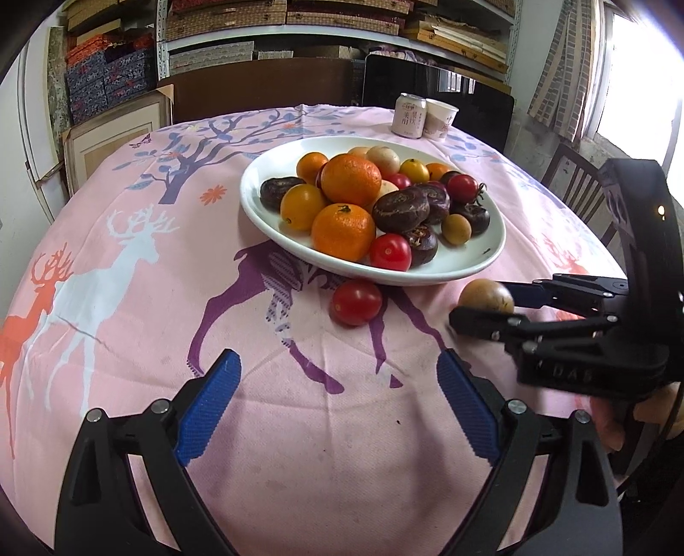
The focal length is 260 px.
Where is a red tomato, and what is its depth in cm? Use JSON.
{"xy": [357, 301], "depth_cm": 15.5}
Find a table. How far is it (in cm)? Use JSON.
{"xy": [128, 308], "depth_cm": 15.0}
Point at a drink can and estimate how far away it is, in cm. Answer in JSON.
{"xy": [408, 115], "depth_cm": 42.7}
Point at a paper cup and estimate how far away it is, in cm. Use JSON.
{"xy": [440, 119], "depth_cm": 43.3}
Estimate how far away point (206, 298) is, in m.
0.168
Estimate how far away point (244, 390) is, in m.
0.130
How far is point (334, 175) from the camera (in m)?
0.176
